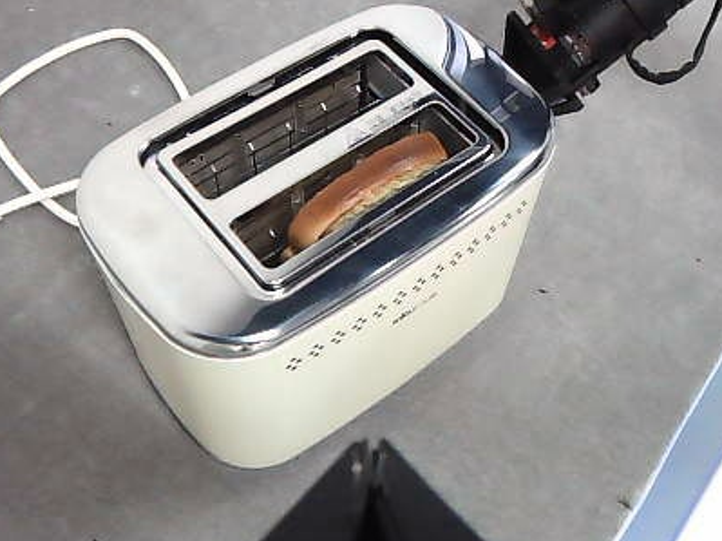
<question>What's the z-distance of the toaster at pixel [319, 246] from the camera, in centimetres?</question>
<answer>39.2 cm.</answer>
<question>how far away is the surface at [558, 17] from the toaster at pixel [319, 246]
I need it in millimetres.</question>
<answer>254 mm.</answer>
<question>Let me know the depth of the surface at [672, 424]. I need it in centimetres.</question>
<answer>54.9 cm.</answer>
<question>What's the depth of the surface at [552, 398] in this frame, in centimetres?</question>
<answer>55.7 cm.</answer>
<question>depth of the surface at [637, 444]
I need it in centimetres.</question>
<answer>54.1 cm.</answer>
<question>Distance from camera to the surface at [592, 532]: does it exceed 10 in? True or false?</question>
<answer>True.</answer>
